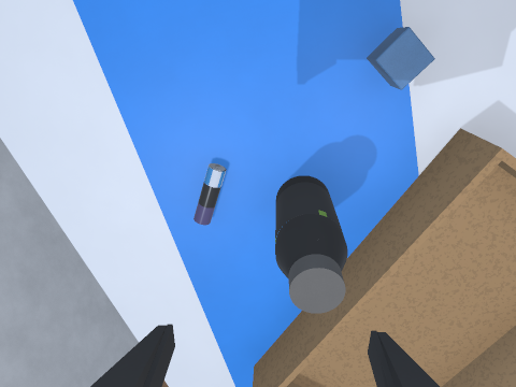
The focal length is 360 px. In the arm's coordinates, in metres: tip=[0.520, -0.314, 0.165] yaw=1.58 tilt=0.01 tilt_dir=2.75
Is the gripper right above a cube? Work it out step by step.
Cube: pixel (400, 57)
Going straight down, the gripper lands at: (274, 167)
Gap right in the image ≈ 0.078 m
Gap up in the image ≈ 0.085 m
Image right, in the arm's axes = (cos(yaw), sin(yaw)) = (cos(1.58), sin(1.58)) = (-0.009, 1.000)
Image up, in the arm's axes = (-sin(yaw), cos(yaw)) = (-1.000, -0.009)
Move = gap right × image right + gap up × image up = 0.078 × (-0.009, 1.000) + 0.085 × (-1.000, -0.009) = (-0.086, 0.077) m
New position = tip + move = (0.520, -0.314) + (-0.086, 0.077) = (0.434, -0.237) m
Length of the move = √((-0.086)² + 0.077²) = 0.115 m
Lined up (within 0.02 m)? 0.115 ≥ 0.02, so no
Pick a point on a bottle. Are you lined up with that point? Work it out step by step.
Bottle: pixel (310, 244)
Going straight down, the gripper lands at: (274, 167)
Gap right in the image ≈ 0.021 m
Gap up in the image ≈ -0.012 m
Image right, in the arm's axes = (cos(yaw), sin(yaw)) = (cos(1.58), sin(1.58)) = (-0.009, 1.000)
Image up, in the arm's axes = (-sin(yaw), cos(yaw)) = (-1.000, -0.009)
Move = gap right × image right + gap up × image up = 0.021 × (-0.009, 1.000) + (-0.012) × (-1.000, -0.009) = (0.012, 0.021) m
New position = tip + move = (0.520, -0.314) + (0.012, 0.021) = (0.532, -0.293) m
Length of the move = √(0.012² + 0.021²) = 0.024 m
Lined up (within 0.02 m)? 0.024 ≥ 0.02, so no
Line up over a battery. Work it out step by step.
Battery: pixel (210, 194)
Going straight down, the gripper lands at: (274, 167)
Gap right in the image ≈ -0.050 m
Gap up in the image ≈ -0.019 m
Image right, in the arm's axes = (cos(yaw), sin(yaw)) = (cos(1.58), sin(1.58)) = (-0.009, 1.000)
Image up, in the arm's axes = (-sin(yaw), cos(yaw)) = (-1.000, -0.009)
Move = gap right × image right + gap up × image up = -0.050 × (-0.009, 1.000) + (-0.019) × (-1.000, -0.009) = (0.019, -0.050) m
New position = tip + move = (0.520, -0.314) + (0.019, -0.050) = (0.539, -0.364) m
Length of the move = √(0.019² + (-0.050)²) = 0.053 m
Lined up already (within 0.02 m)? 0.053 ≥ 0.02, so no
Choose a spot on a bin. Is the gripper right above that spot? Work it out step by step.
Bin: pixel (463, 284)
Going straight down, the gripper lands at: (274, 167)
Gap right in the image ≈ 0.174 m
Gap up in the image ≈ -0.106 m
Image right, in the arm's axes = (cos(yaw), sin(yaw)) = (cos(1.58), sin(1.58)) = (-0.009, 1.000)
Image up, in the arm's axes = (-sin(yaw), cos(yaw)) = (-1.000, -0.009)
Move = gap right × image right + gap up × image up = 0.174 × (-0.009, 1.000) + (-0.106) × (-1.000, -0.009) = (0.104, 0.175) m
New position = tip + move = (0.520, -0.314) + (0.104, 0.175) = (0.624, -0.139) m
Length of the move = √(0.104² + 0.175²) = 0.204 m
Lined up (within 0.02 m)? 0.204 ≥ 0.02, so no
